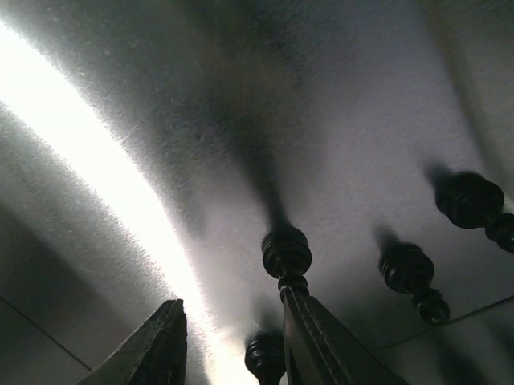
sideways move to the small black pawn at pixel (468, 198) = right by 6.5 cm
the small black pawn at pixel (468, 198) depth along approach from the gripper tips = 1.9 cm
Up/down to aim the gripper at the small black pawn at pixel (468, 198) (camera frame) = up
